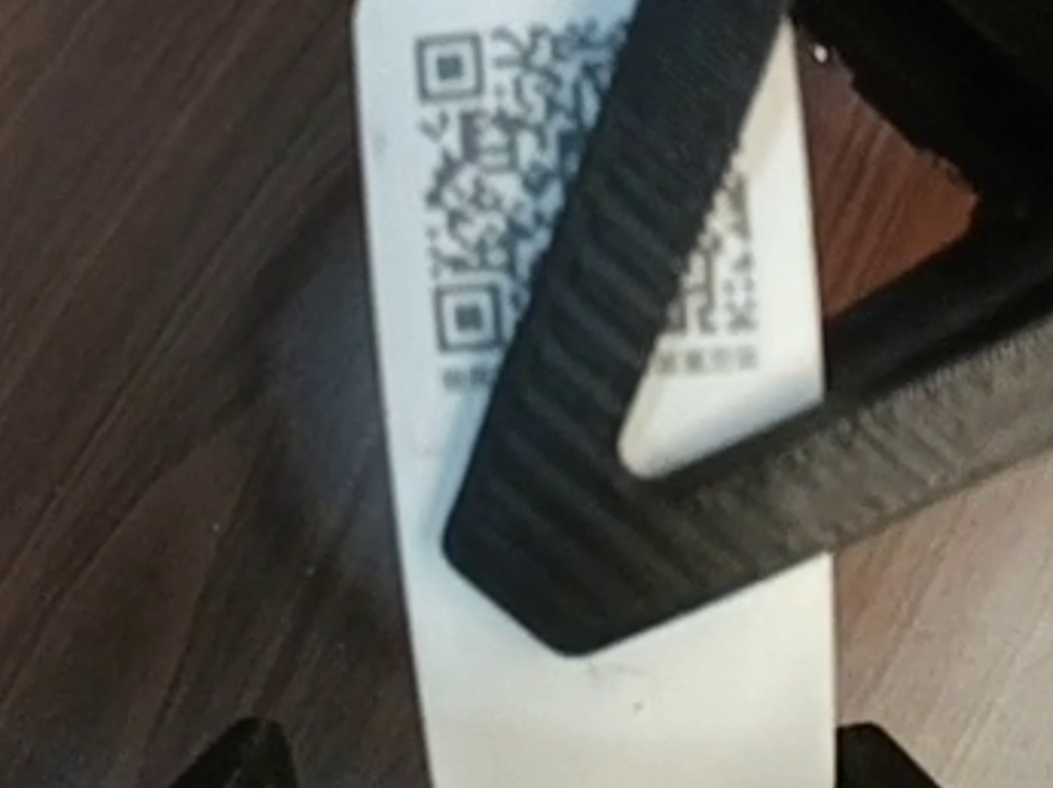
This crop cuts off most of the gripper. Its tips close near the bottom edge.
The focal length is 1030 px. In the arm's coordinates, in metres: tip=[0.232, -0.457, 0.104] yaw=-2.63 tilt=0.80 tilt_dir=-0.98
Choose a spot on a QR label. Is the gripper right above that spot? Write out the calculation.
QR label: at (508, 93)
Spot straight below the gripper: (555, 777)
Error right in the picture ≈ -0.002 m
Error up in the picture ≈ 0.055 m
Picture right, in the arm's axes = (cos(yaw), sin(yaw)) = (cos(-2.63), sin(-2.63)) = (-0.872, -0.490)
Picture up, in the arm's axes = (-sin(yaw), cos(yaw)) = (0.490, -0.872)
Move = error right × picture right + error up × picture up = -0.002 × (-0.872, -0.490) + 0.055 × (0.490, -0.872) = (0.029, -0.047) m
Goal = tip + move = (0.232, -0.457) + (0.029, -0.047) = (0.261, -0.504) m
Distance to move = √(0.029² + (-0.047)²) = 0.055 m
Lined up (within 0.02 m)? 0.055 ≥ 0.02, so no
